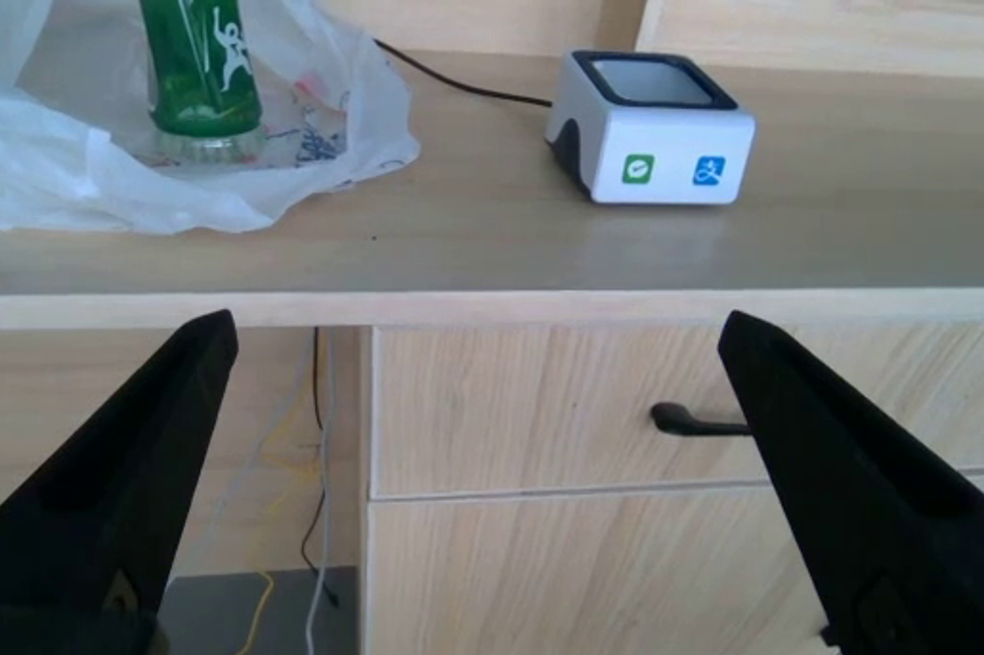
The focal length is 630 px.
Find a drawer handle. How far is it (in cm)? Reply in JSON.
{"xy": [677, 422], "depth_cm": 36.7}
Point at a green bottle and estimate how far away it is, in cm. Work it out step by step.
Pixel: (205, 96)
Endpoints: (156, 84), (253, 75)
Apparent size = sqrt((253 - 156)^2 + (84 - 75)^2) = 97 px
Real size ≈ 5.7 cm
Distance = focal length * real size / apparent size = 630 * 5.7 / 97 = 37.0 cm
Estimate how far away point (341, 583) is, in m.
1.121
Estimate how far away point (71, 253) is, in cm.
30.2
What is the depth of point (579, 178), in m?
0.388
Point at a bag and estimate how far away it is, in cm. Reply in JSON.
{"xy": [31, 153], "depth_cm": 26.2}
